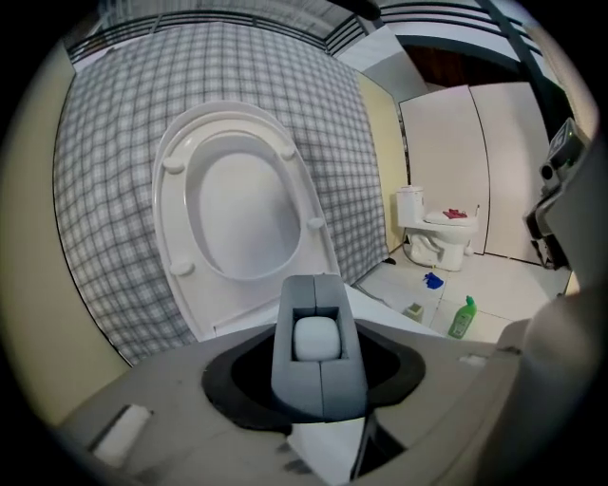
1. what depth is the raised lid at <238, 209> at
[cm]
30 cm
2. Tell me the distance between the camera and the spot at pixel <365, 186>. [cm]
89 cm
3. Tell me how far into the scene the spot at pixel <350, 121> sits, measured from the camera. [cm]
72 cm
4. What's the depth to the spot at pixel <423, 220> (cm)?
95 cm
